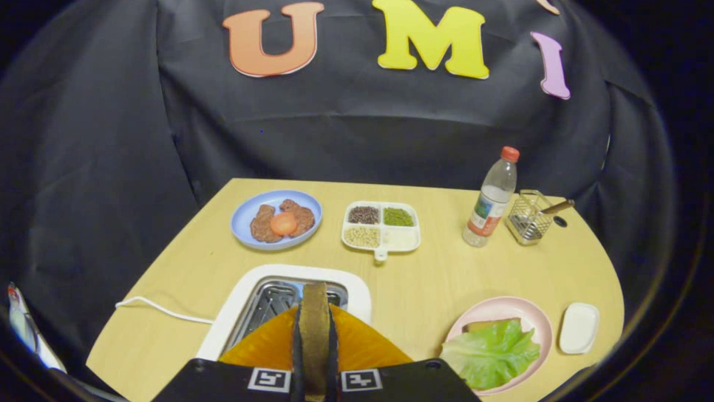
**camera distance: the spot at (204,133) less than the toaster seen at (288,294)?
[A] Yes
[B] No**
[B]

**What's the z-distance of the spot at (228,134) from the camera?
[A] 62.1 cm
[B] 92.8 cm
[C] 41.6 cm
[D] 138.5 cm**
[A]

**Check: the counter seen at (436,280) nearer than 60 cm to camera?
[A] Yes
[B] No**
[A]

